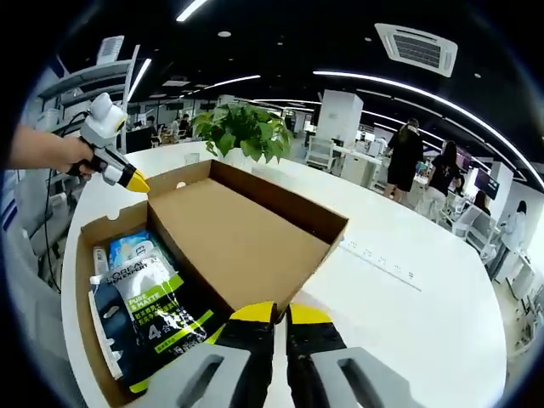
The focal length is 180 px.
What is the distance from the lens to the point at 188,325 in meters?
0.130

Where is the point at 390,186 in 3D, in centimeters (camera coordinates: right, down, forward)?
(163.8, -48.1, 226.7)

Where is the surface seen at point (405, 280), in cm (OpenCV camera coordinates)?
(28.0, 13.5, 31.0)

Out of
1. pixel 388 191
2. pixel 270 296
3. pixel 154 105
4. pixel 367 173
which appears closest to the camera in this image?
pixel 270 296

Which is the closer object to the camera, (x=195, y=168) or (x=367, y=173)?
(x=195, y=168)

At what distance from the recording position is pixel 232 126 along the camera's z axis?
51.3 cm

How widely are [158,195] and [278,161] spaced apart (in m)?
0.424

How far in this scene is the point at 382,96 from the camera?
3572 millimetres

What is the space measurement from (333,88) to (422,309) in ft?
19.356

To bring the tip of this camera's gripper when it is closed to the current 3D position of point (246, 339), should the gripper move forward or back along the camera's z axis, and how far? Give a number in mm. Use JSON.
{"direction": "back", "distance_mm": 62}

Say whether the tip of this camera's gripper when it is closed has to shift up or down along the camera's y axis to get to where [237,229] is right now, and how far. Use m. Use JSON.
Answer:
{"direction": "up", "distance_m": 0.041}

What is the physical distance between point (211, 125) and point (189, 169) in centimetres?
32.2

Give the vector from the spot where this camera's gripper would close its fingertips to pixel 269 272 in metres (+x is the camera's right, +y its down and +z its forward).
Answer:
(-0.021, -0.002, 0.048)

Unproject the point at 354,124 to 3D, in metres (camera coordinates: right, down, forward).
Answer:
(2.344, -2.954, 4.700)

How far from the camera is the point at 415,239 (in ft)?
1.581

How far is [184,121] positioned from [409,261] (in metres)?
6.632

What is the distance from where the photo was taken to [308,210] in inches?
9.00

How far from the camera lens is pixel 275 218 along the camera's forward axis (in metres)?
0.253

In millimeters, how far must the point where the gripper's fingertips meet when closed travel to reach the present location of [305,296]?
153

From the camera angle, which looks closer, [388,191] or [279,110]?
[388,191]

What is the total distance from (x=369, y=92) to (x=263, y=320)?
5.750m

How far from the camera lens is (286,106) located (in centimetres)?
537.3

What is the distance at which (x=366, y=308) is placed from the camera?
0.805 feet

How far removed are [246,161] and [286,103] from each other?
604.7 cm

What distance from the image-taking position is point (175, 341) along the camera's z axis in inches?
4.42

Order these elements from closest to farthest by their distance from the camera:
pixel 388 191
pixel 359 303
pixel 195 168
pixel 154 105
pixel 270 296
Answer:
pixel 270 296 < pixel 359 303 < pixel 195 168 < pixel 388 191 < pixel 154 105

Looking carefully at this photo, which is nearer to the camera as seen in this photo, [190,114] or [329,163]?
[329,163]
